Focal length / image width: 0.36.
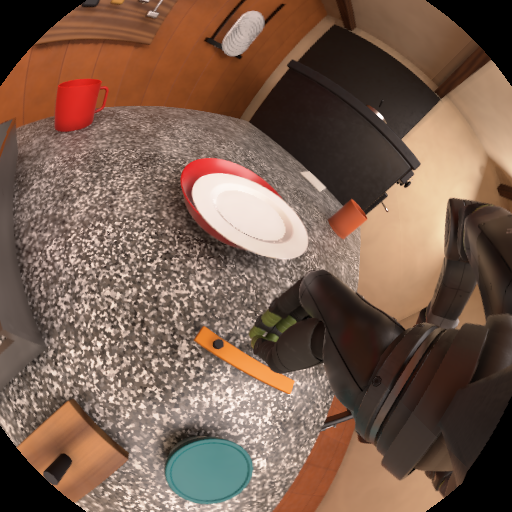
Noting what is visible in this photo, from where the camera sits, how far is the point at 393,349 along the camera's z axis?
4.8cm

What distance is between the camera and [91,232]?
0.680 feet

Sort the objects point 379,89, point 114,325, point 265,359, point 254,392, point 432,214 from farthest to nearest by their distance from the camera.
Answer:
point 432,214, point 379,89, point 254,392, point 114,325, point 265,359

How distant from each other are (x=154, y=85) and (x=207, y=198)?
1386 millimetres

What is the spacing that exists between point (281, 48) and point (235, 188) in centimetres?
213.1

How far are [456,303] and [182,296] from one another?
476 millimetres

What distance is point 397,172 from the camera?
2.841 feet

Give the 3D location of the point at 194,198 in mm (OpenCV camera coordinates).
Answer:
(-103, -96, 287)

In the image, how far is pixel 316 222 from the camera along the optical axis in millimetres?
672

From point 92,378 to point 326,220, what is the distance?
0.859m

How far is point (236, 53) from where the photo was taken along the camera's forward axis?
0.835 metres

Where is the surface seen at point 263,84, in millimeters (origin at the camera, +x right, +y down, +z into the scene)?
(86, -1978, 1482)

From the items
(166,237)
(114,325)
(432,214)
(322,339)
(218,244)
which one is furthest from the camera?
(432,214)

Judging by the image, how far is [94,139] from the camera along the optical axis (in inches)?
11.28

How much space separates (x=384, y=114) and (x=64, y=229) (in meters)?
2.174

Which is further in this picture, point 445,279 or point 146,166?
point 146,166

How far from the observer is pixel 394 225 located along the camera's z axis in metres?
1.547

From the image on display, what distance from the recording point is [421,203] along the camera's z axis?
128.2cm

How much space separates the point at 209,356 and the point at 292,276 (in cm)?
25.8

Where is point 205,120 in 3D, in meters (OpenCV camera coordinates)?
(-0.249, -0.669, 0.719)

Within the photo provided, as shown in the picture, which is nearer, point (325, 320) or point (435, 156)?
point (325, 320)

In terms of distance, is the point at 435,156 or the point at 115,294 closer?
the point at 115,294

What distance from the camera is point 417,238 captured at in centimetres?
144.3
